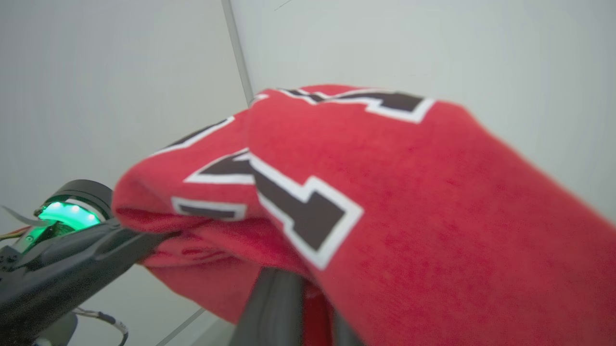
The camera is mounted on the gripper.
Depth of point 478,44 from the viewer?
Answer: roughly 40.2 cm
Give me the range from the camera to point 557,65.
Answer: roughly 35.3 cm
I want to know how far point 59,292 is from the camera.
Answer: roughly 8.3 cm
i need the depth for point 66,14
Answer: roughly 41.8 cm
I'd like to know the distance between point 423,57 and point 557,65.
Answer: roughly 20.3 cm
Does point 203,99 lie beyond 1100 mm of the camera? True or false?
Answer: false
